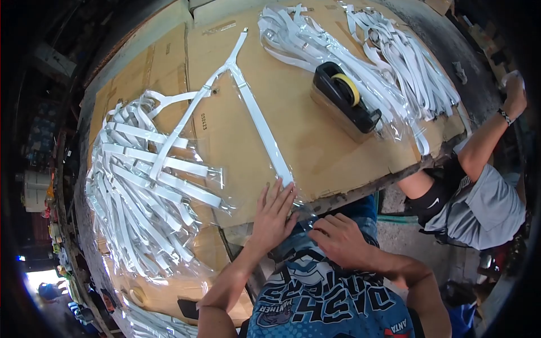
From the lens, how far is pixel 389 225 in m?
1.039

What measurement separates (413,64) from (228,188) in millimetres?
723

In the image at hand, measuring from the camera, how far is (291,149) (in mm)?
427

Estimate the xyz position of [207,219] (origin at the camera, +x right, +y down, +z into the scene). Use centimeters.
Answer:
(-17.1, 12.3, 41.3)

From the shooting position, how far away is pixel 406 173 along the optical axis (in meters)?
0.392

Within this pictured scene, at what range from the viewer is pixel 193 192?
419mm

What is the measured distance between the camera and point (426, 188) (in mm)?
432

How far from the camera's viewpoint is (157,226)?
0.401 m

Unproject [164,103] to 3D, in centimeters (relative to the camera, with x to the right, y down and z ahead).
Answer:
(-36.8, -22.9, 46.7)

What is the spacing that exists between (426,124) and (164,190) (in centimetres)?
83.7

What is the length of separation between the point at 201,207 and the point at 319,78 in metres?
0.430

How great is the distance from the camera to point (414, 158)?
1.246 ft

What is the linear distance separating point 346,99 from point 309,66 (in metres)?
0.174

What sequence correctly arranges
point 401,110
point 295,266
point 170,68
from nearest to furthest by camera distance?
point 295,266 → point 401,110 → point 170,68

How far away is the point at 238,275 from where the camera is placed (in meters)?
0.327

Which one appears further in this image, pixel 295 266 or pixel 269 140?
pixel 269 140

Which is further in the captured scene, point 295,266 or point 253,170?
point 253,170

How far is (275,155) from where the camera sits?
41.5 cm

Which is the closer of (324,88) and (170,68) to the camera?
(324,88)

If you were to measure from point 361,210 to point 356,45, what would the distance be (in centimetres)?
57.9

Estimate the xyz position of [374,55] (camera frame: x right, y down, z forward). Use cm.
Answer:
(33.4, -38.8, 40.6)

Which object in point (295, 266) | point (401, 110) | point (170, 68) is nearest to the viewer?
point (295, 266)

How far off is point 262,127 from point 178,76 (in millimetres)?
382
